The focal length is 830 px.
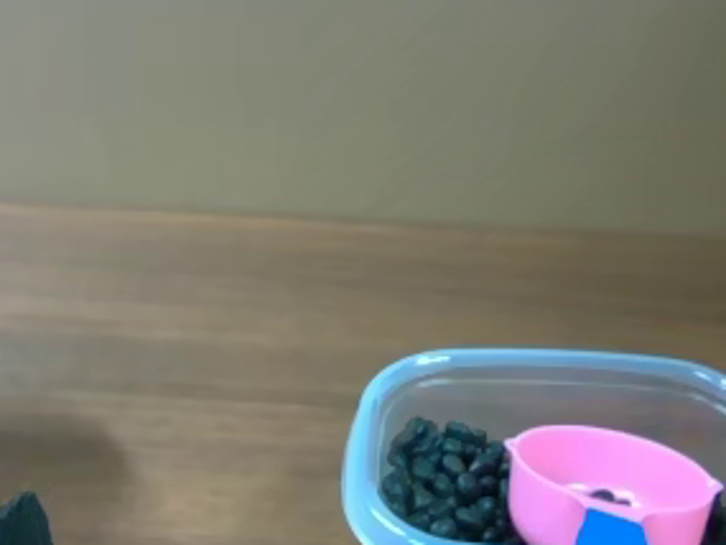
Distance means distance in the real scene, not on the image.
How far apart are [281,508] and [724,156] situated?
42.4 centimetres

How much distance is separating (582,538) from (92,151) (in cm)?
50.4

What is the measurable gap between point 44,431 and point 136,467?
55 millimetres

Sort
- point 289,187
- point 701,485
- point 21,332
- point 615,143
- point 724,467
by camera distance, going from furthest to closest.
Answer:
1. point 289,187
2. point 615,143
3. point 21,332
4. point 724,467
5. point 701,485

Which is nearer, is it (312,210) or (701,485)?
(701,485)

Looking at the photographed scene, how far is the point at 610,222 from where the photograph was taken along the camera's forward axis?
624mm

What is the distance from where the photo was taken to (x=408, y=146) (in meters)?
0.610

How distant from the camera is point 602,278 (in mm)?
558

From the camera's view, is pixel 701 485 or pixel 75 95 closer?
pixel 701 485

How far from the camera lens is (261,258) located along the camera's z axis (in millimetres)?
577

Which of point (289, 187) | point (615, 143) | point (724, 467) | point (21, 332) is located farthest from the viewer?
point (289, 187)

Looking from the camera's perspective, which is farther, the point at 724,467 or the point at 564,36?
the point at 564,36

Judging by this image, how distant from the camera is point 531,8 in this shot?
556mm

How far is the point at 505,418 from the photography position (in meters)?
0.342

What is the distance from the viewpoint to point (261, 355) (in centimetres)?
47.0

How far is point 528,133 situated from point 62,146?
1.130 feet

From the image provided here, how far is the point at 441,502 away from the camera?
11.76 inches

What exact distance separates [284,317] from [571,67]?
0.268 meters

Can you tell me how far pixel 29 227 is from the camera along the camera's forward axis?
0.611m

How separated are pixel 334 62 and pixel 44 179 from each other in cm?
23.9

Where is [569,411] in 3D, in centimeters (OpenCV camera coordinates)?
(8.7, 5.8, 34.0)

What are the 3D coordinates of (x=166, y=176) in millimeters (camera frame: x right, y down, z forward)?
(-144, -72, 637)

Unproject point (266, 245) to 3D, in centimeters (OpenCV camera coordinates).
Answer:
(-6.6, -1.9, 59.3)
